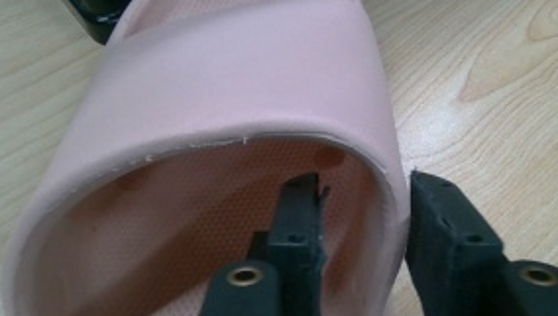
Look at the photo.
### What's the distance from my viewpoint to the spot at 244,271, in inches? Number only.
2.8

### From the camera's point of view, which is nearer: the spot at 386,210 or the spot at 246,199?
spot at 386,210

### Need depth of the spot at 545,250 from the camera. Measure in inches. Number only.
5.6

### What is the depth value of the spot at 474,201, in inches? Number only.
6.0

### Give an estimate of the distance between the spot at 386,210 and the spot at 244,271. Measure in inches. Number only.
1.4

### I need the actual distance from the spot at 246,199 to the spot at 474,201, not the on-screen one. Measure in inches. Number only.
3.3

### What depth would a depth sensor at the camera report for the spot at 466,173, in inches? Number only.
6.3

